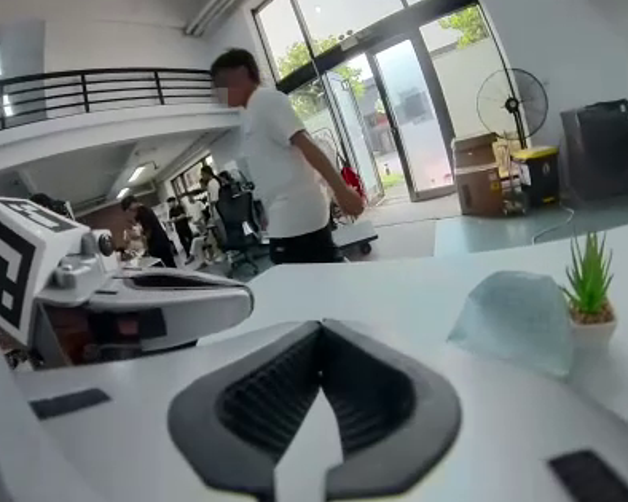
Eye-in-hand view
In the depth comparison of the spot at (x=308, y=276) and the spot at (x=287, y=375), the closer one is the spot at (x=287, y=375).
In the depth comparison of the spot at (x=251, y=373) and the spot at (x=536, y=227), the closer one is the spot at (x=251, y=373).
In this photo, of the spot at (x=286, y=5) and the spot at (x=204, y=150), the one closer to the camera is the spot at (x=286, y=5).
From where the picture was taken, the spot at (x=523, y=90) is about 1.68 m away.
